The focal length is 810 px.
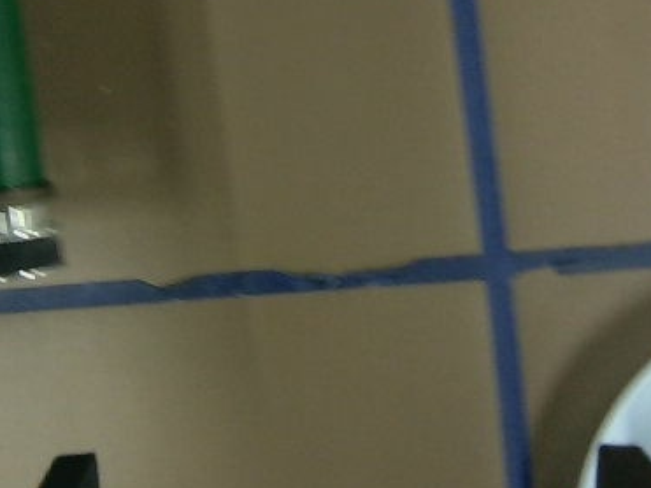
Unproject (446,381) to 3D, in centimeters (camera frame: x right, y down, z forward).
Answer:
(4.5, 5.1, 31.3)

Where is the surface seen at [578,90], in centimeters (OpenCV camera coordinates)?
(8.9, -5.4, 28.8)

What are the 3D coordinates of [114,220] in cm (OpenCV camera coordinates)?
(-8.2, -0.9, 31.4)

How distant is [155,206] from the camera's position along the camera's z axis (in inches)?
12.25

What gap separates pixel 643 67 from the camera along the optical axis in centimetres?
28.5

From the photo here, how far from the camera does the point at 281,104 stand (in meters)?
0.299

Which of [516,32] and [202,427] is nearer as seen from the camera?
[516,32]

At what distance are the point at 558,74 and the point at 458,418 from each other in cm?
13.2

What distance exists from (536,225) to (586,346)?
48 millimetres

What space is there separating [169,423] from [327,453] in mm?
63

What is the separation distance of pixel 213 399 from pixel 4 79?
14.9 cm

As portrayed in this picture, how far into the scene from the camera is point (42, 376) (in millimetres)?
330

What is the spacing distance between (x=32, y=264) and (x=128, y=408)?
100 mm

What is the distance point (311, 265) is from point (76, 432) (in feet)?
0.393

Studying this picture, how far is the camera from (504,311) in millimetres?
306

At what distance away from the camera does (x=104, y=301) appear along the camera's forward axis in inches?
12.63

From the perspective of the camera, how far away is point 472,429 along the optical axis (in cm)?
31.5

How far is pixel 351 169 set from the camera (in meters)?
0.301

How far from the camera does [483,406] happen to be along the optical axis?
0.313 meters

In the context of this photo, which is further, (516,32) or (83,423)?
(83,423)
